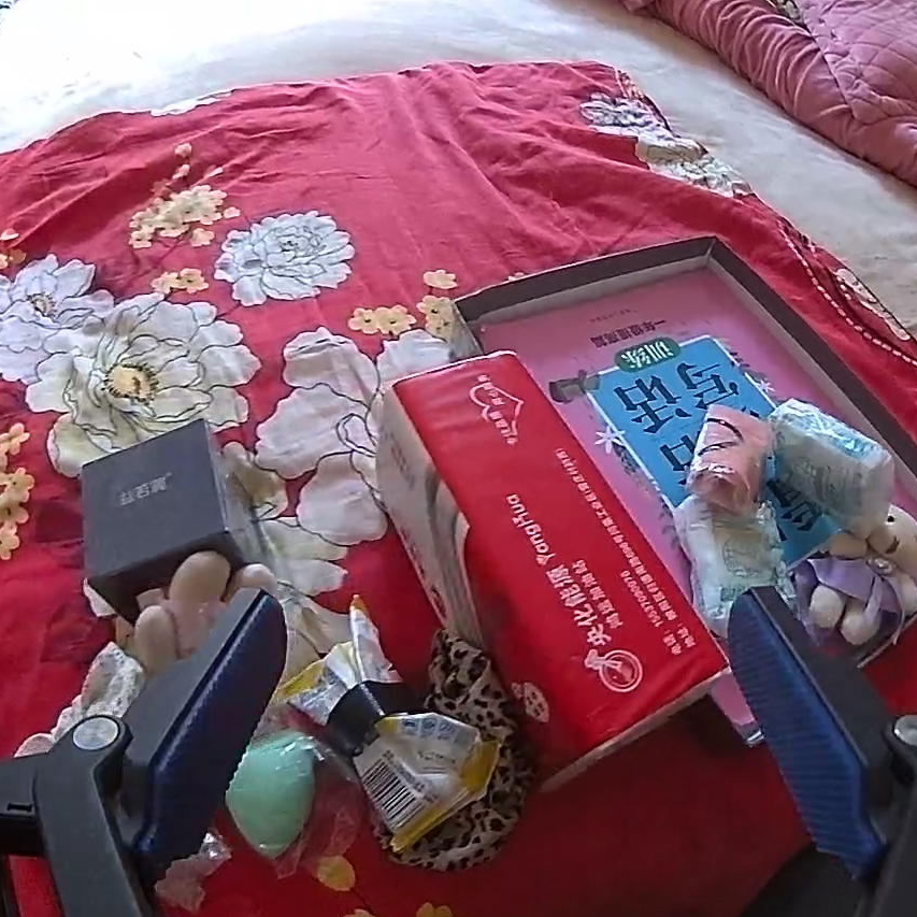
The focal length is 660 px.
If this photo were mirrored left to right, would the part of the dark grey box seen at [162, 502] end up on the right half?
yes
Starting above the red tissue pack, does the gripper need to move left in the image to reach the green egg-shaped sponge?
yes
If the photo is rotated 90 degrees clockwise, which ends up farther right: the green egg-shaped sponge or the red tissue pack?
the red tissue pack
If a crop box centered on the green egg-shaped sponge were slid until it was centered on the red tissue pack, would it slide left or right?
right
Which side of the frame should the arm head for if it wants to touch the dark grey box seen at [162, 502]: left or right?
left
